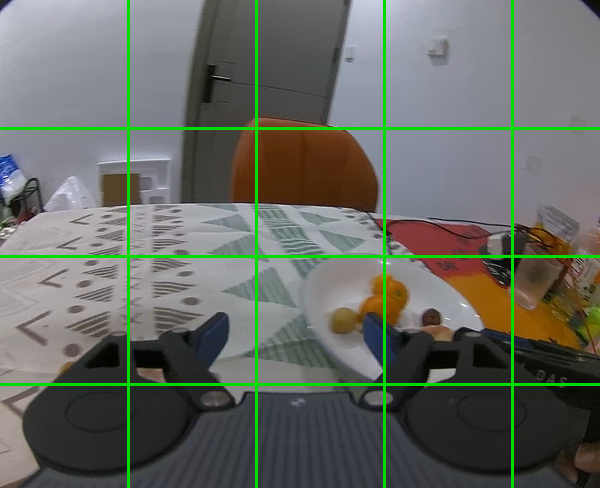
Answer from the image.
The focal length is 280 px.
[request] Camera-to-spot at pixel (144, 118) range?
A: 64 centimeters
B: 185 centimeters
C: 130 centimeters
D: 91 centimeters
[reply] C
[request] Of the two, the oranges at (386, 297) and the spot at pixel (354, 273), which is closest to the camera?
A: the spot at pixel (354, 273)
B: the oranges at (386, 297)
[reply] B
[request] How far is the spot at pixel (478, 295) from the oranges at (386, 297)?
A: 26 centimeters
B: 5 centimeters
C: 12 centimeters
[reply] A
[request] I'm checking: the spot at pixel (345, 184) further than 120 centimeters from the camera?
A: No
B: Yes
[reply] A
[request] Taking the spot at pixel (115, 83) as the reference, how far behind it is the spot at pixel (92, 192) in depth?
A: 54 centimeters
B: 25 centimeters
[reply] B
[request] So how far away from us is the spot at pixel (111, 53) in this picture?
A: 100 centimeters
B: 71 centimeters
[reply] A
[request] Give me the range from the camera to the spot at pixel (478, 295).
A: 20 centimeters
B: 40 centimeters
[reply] B
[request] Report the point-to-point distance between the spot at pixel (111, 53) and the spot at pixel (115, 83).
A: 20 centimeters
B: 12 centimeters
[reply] A
